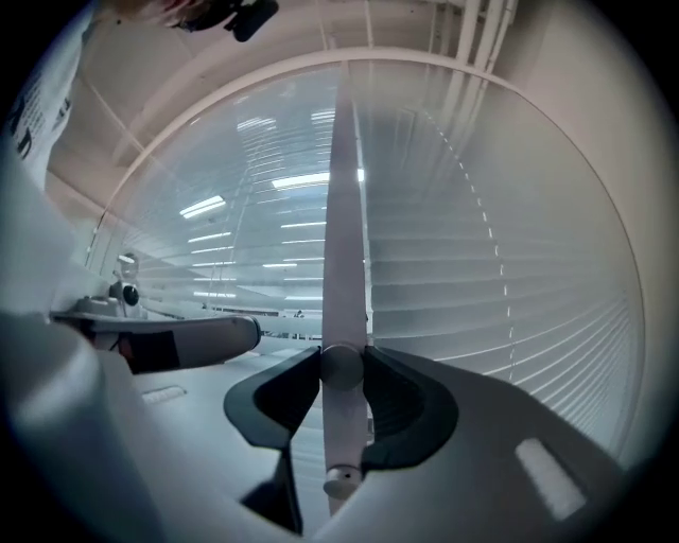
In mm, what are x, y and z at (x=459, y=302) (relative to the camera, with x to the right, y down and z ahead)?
(126, 35, 145)

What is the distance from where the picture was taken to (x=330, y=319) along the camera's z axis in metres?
0.107

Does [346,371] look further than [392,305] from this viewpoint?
No

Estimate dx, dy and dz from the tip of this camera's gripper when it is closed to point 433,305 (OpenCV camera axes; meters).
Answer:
(0.101, -0.016, 0.041)

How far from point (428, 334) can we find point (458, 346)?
1.51 inches

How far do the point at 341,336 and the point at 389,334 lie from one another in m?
0.065

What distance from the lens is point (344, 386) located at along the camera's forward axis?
9.5 centimetres

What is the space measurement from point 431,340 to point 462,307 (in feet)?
0.164

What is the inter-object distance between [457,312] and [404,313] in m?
0.059

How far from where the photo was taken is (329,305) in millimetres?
109

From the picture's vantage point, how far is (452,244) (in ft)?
0.540

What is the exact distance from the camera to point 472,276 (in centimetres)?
15.2

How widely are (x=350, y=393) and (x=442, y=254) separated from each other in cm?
16.5

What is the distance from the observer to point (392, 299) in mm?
155

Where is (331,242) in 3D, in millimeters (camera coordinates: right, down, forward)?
(-7, -20, 117)

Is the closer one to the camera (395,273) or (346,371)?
(346,371)

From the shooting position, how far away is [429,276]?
157 mm

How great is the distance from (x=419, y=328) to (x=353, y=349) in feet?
0.271

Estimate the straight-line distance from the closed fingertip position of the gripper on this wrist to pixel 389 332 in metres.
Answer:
0.067

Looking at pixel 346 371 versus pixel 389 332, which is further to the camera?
pixel 389 332

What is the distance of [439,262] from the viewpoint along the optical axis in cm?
16.0

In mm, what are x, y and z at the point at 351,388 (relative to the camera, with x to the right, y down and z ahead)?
(7, 82, 94)

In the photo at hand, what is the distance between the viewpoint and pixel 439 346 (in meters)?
0.137
